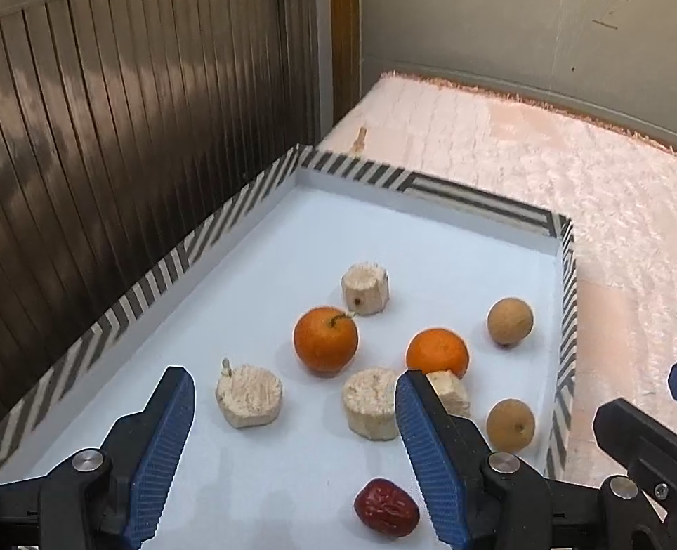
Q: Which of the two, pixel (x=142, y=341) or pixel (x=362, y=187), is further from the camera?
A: Pixel (x=362, y=187).
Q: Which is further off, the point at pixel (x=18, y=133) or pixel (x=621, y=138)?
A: Pixel (x=621, y=138).
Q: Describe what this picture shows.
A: A gripper with blue-padded fingers is over a white tray with a striped rim, which holds two small orange citrus fruits, pale chunky pieces, two round brown items and a wrinkled dark red fruit.
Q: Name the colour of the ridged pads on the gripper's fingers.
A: Blue
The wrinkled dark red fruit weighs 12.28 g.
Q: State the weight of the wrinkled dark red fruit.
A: The wrinkled dark red fruit weighs 12.28 g.
